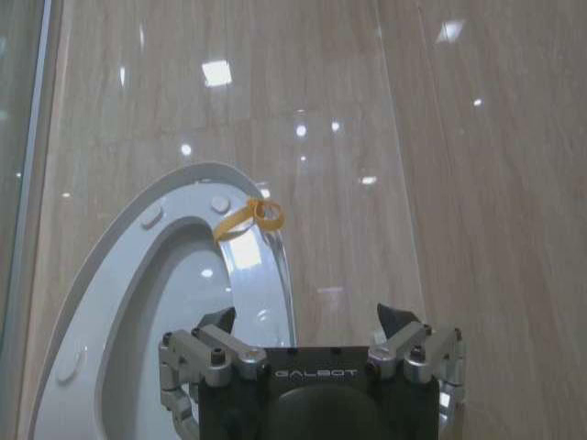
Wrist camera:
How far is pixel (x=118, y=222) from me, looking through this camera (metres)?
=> approximately 0.54 m
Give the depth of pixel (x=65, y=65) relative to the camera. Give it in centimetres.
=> approximately 100 cm
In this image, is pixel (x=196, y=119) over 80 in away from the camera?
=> no
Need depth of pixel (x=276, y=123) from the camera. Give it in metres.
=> approximately 0.89 m
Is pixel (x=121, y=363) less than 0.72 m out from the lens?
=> yes
